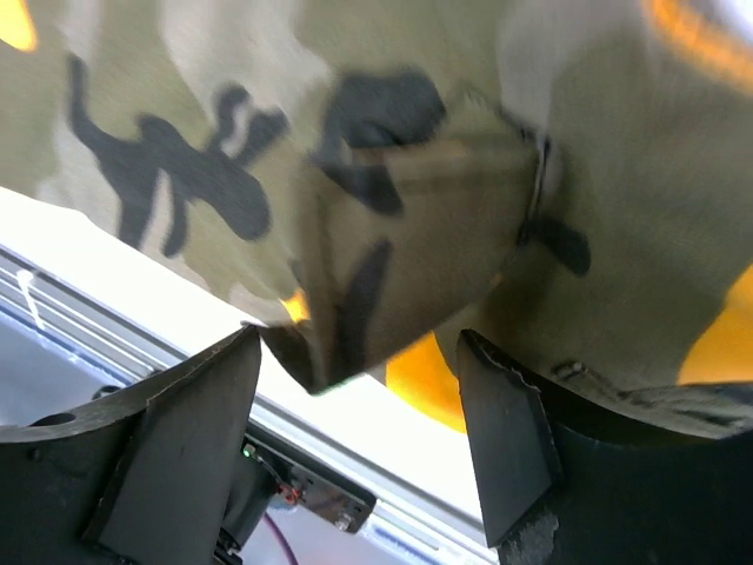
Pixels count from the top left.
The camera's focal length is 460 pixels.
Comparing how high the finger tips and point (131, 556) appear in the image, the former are higher.
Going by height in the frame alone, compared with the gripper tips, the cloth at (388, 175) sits higher.
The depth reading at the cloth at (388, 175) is 9.3 centimeters.
